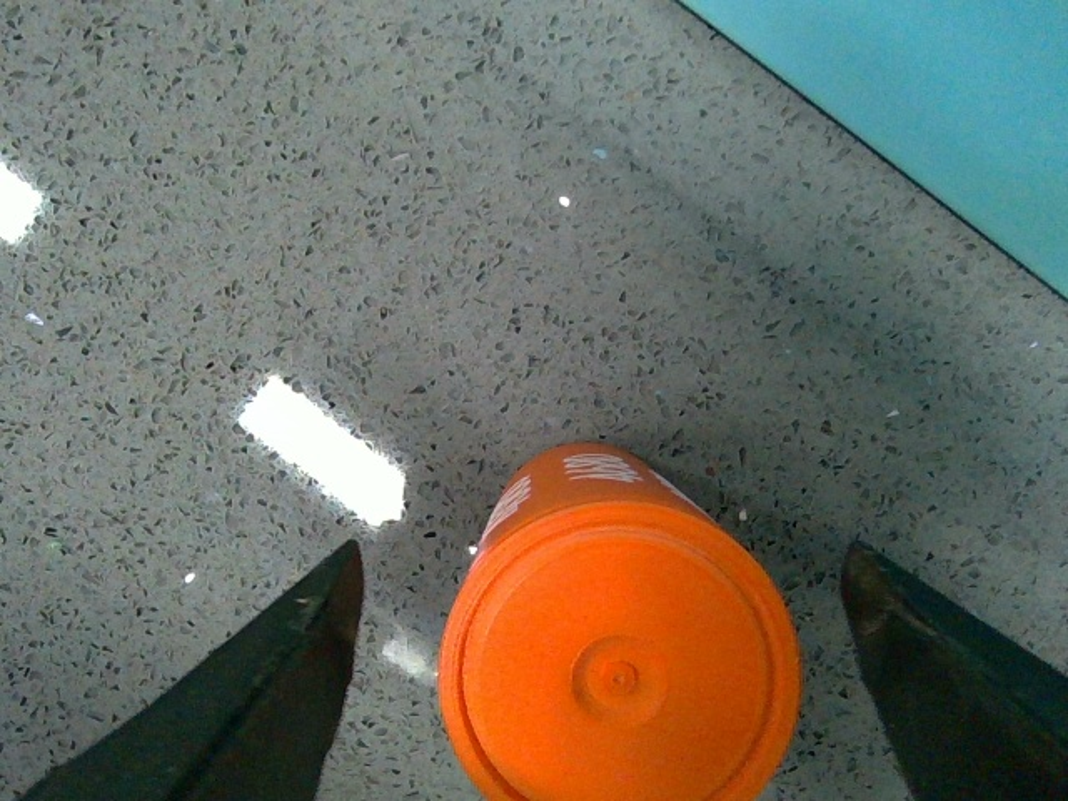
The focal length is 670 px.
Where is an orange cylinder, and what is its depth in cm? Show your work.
Location: (621, 659)
Edges: (448, 622), (790, 622)
Size in pixels = 790 - 448 = 342 px
True size ≈ 4.2 cm
Depth = focal length × true size / size in pixels = 670 × 4.2 / 342 = 8.2 cm
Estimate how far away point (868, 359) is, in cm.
15.7
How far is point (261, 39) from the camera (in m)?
0.158
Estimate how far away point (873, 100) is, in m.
0.136
